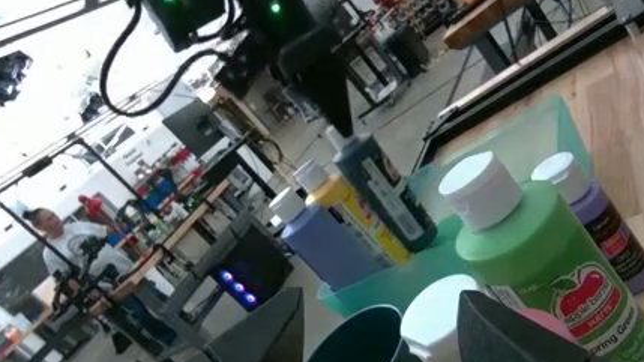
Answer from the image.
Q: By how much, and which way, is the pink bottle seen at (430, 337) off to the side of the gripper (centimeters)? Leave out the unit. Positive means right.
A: 1.2
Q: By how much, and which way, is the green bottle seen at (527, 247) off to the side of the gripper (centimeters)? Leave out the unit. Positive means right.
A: 5.9
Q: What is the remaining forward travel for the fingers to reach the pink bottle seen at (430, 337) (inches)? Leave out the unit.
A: 0.5
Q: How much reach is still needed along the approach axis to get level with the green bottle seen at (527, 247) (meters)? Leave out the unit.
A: 0.077
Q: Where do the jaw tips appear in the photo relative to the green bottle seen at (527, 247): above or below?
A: below
